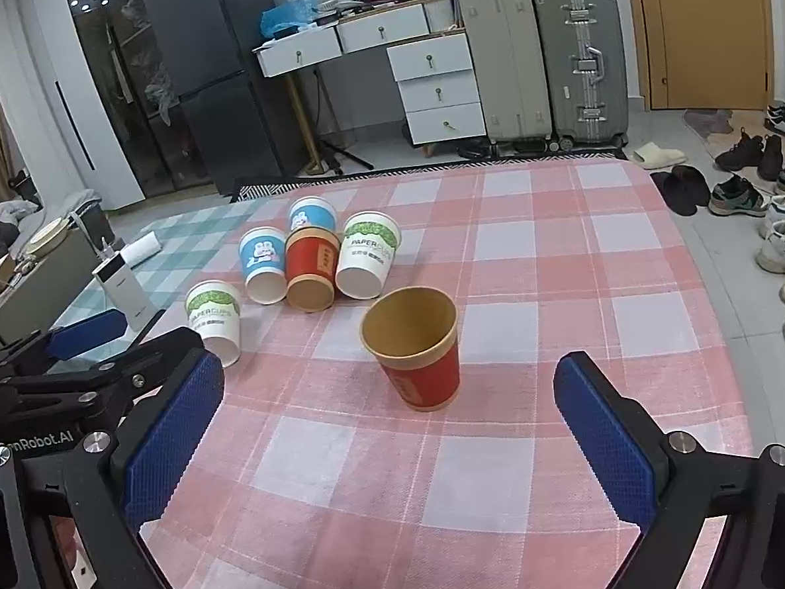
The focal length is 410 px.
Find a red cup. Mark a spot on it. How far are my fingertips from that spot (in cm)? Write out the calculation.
Where the fingertips would meet: at (389, 353), depth ~ 12.9 cm
Red cup: at (412, 328), depth ~ 33.1 cm
Ahead = object depth - fingertip depth = 33.1 - 12.9 = 20.2 cm
Right of the fingertips ~ 2.1 cm
Down from the fingertips ~ 3.5 cm
Straight-line distance = sqrt(ahead**2 + right**2 + down**2) = sqrt(20.2**2 + 2.1**2 + 3.5**2) = 20.6 cm
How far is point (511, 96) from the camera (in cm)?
161.6
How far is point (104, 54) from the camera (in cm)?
201.4
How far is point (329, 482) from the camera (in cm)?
27.7
